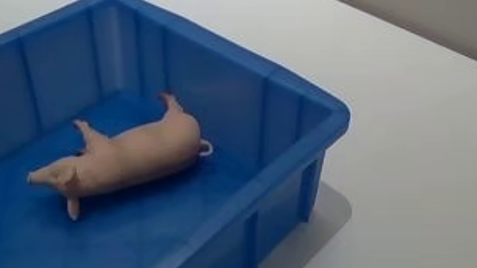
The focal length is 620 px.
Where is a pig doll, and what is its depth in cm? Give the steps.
Pixel: (152, 151)
Endpoints: (47, 184), (189, 116)
Apparent size = √((189 − 47)² + (184 − 116)²) = 157 px
Real size ≈ 8.5 cm
Distance from the camera = focal length × real size / apparent size = 620 × 8.5 / 157 = 33.6 cm
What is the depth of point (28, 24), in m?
0.33
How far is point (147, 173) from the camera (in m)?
0.34
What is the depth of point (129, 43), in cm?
37.5
